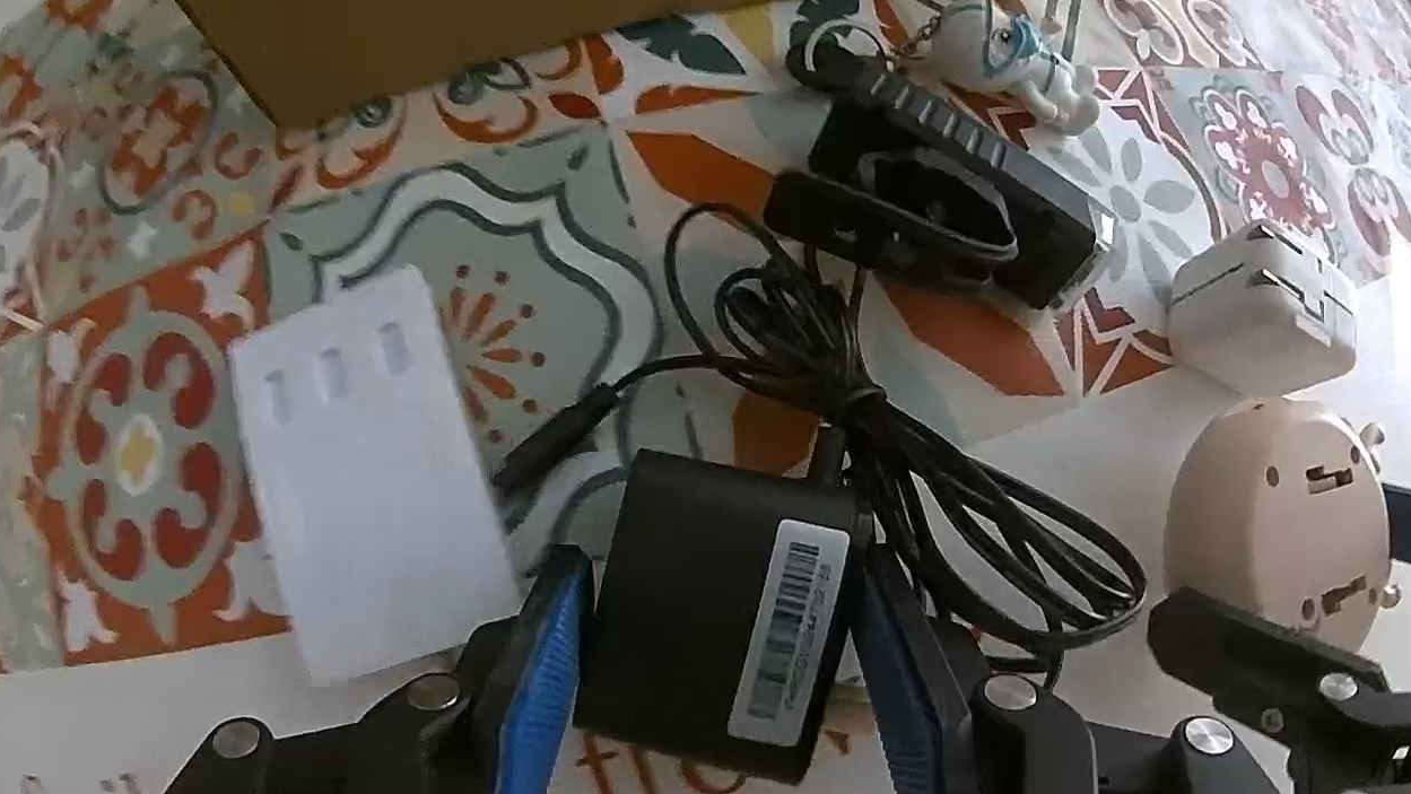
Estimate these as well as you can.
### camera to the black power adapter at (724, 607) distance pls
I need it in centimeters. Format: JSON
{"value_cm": 10.4}

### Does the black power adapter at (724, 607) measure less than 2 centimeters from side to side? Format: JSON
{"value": false}

